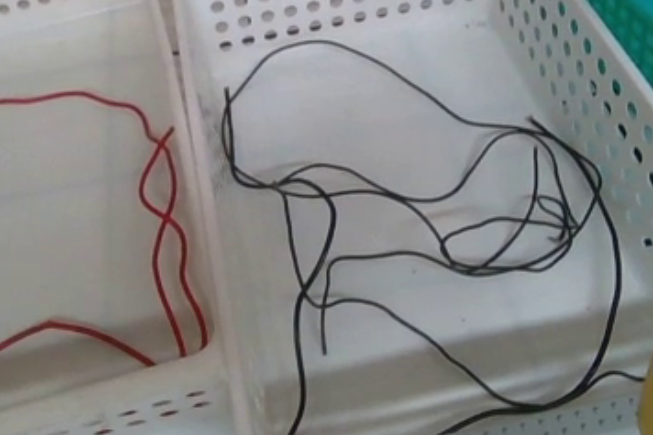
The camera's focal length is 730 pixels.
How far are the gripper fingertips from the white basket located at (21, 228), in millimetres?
Roughly 352 mm.
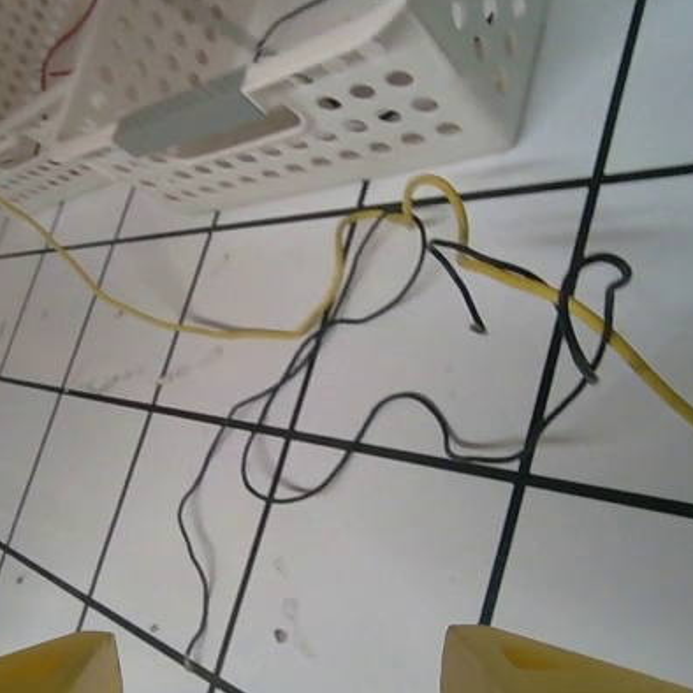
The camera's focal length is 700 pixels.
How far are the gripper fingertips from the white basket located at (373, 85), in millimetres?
Roughly 194 mm.
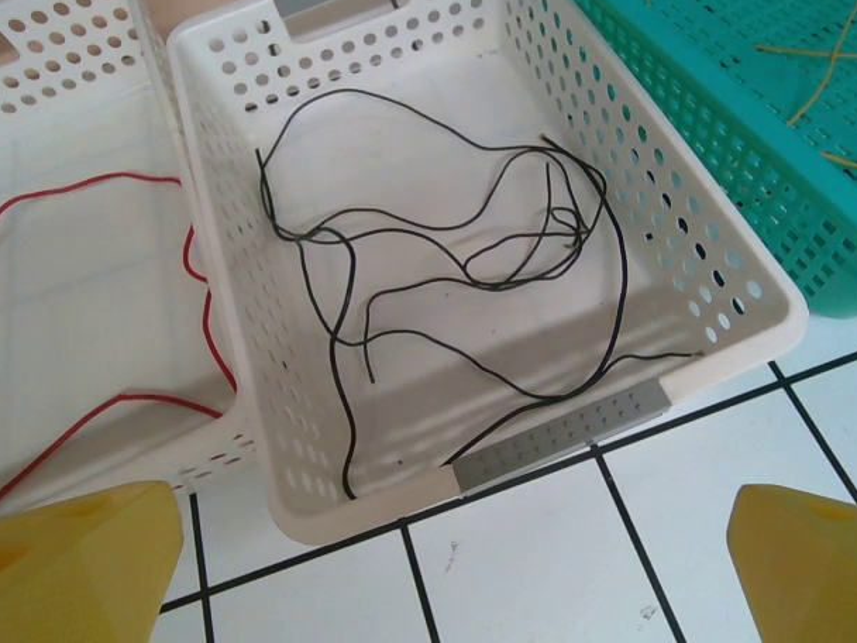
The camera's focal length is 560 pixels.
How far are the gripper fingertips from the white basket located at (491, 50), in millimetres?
Roughly 361 mm.
